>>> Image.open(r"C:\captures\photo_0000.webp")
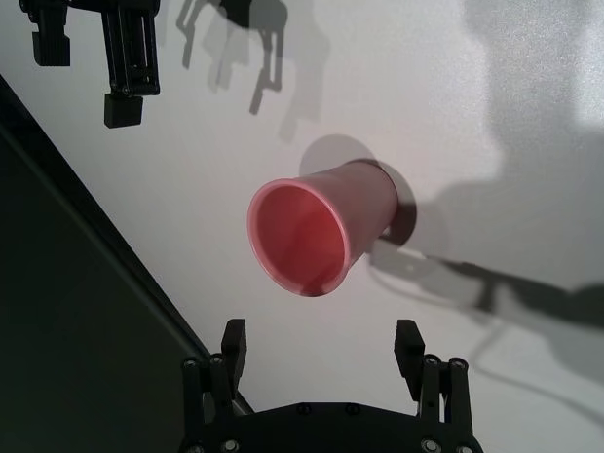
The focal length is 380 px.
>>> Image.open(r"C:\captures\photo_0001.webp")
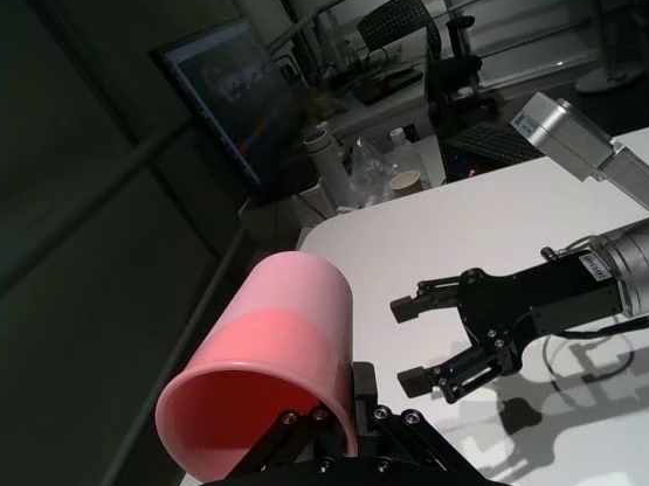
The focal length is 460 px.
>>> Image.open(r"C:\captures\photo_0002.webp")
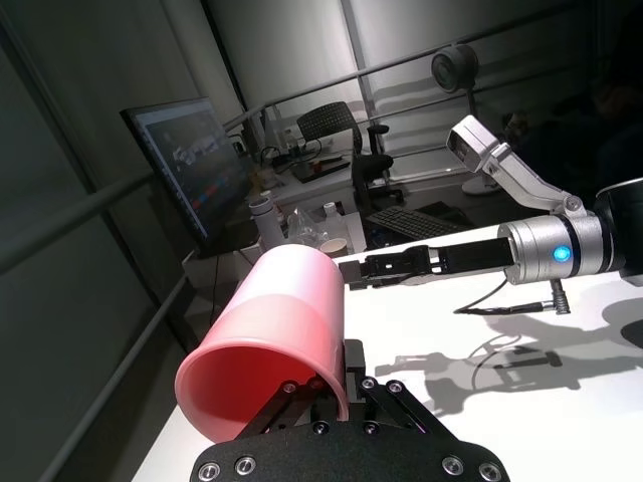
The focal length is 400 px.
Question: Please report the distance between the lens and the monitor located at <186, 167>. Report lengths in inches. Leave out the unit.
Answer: 41

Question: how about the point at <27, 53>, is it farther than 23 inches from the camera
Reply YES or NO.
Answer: YES

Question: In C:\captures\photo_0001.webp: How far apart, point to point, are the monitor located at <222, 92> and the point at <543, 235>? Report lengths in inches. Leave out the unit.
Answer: 32

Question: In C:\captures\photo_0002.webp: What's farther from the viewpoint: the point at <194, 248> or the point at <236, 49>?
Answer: point at <236, 49>

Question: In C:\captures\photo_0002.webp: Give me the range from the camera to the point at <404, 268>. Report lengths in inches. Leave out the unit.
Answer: 14

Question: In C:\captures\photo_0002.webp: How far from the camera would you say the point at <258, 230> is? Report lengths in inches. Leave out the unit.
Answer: 45

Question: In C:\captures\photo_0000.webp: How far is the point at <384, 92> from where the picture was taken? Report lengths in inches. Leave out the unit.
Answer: 9

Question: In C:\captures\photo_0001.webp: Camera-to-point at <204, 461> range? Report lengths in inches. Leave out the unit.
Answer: 7

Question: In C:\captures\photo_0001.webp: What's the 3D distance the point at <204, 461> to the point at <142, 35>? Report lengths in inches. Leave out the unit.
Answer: 66

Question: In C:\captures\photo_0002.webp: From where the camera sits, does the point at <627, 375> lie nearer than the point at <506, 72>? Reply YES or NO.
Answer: YES

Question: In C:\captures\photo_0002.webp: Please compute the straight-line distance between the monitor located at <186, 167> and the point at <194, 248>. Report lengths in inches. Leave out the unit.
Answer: 15

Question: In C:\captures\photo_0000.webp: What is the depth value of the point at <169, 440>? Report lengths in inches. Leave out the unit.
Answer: 31

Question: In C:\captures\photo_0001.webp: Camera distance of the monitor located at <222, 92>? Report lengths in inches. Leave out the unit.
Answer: 42

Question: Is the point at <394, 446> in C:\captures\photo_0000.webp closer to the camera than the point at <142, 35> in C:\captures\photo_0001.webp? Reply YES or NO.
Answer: YES

